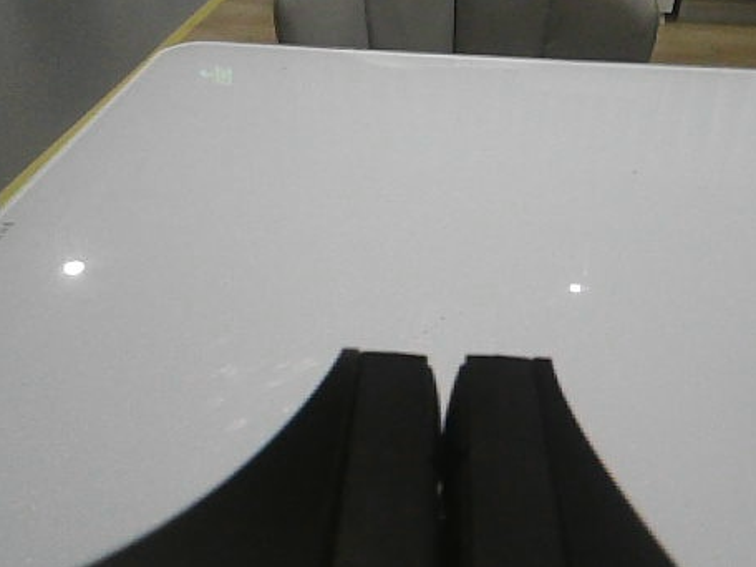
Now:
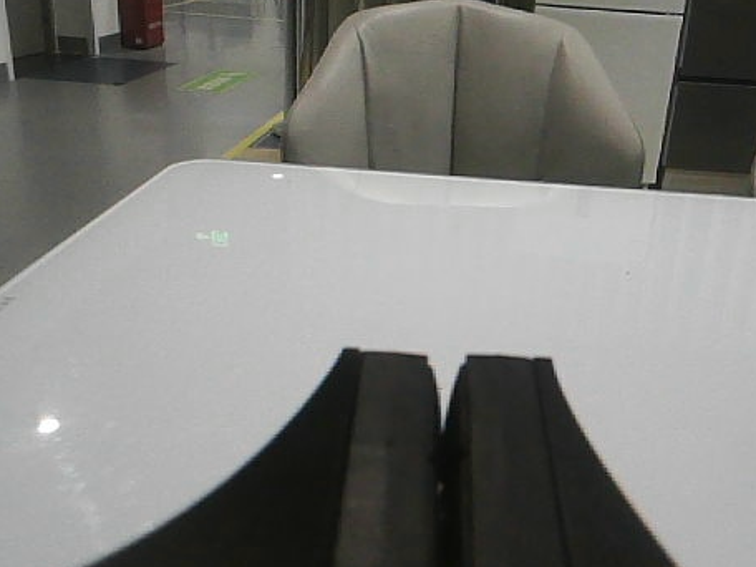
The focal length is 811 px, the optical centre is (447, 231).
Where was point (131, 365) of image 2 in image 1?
[133, 304]
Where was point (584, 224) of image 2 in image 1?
[590, 112]
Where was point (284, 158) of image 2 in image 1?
[278, 28]
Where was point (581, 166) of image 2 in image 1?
[590, 29]
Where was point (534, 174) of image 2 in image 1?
[541, 37]
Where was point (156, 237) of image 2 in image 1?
[149, 146]
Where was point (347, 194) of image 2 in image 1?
[344, 83]
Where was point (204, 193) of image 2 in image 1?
[196, 86]
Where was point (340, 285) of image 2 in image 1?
[339, 200]
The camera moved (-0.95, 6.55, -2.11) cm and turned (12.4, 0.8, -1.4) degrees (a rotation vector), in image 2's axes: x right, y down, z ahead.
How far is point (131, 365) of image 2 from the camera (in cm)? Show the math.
Same point in image 1: (133, 304)
Lens distortion: small
With the camera's turn undone = (133, 304) rotated by (-12.4, -0.8, 1.4) degrees = (102, 480)
Parallax in y = 480 − 365 = 115 px
Pixels from centre = 480 − 231 = 249 px
Depth = (focal length × move down − pixels from centre × move ahead) ÷ parallax = (811 × 6.55 − 249 × (-2.11)) ÷ 115 = (5312.05 − (-525.39)) ÷ 115 = 5837.44 ÷ 115 = 50.8 cm
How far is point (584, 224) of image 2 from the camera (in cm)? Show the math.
Same point in image 1: (590, 112)
Lens distortion: small
With the camera's turn undone = (590, 112) rotated by (-12.4, -0.8, 1.4) degrees = (578, 292)
Parallax in y = 292 − 224 = 68 px
Pixels from centre = 292 − 231 = 61 px
Depth = (focal length × move down − pixels from centre × move ahead) ÷ parallax = (811 × 6.55 − 61 × (-2.11)) ÷ 68 = (5312.05 − (-128.71)) ÷ 68 = 5440.76 ÷ 68 = 80.0 cm
